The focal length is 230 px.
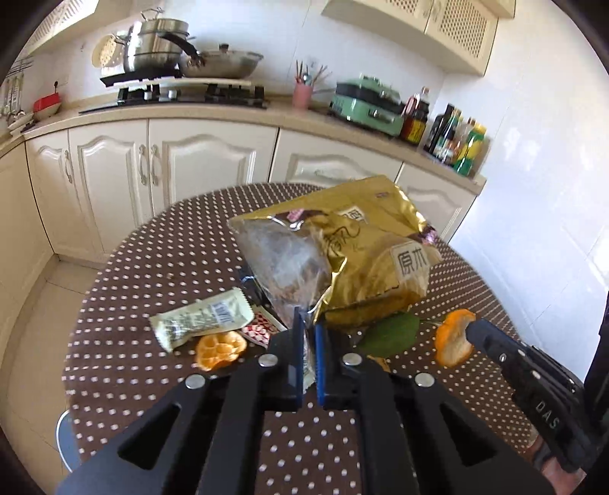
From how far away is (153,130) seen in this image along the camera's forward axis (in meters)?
0.519

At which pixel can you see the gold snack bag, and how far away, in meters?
(365, 247), 0.119 meters

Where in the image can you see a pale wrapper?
(201,320)

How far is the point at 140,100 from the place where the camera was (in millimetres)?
539

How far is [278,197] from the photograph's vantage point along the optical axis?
35.3cm

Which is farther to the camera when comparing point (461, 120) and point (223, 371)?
point (461, 120)

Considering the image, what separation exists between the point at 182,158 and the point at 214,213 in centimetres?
47.5

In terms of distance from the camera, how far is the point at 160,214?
258 mm

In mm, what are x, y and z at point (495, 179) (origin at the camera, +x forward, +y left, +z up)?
(669, -755, 299)

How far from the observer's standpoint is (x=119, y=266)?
179 millimetres

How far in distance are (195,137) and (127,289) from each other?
1.858 ft

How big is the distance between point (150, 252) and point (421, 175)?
0.798 m

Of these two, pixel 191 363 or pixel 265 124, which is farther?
pixel 265 124

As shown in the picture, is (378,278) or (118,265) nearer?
(378,278)

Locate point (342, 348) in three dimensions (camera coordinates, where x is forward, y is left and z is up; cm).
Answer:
(8.5, -1.4, -3.6)

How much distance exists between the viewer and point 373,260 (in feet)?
0.383

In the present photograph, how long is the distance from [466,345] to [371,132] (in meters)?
0.761

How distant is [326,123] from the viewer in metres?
0.594

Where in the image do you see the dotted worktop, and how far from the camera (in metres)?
[152,243], 0.215 metres

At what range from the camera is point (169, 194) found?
671 millimetres
